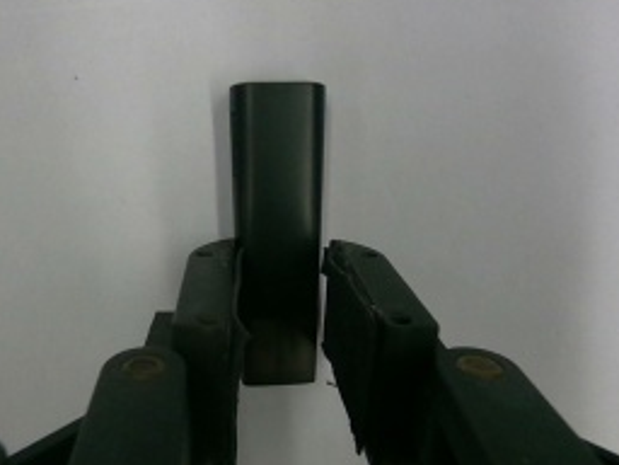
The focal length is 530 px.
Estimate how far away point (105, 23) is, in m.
0.10
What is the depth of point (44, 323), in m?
0.12
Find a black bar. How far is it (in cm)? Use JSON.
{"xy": [276, 107], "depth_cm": 8.5}
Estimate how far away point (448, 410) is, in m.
0.07
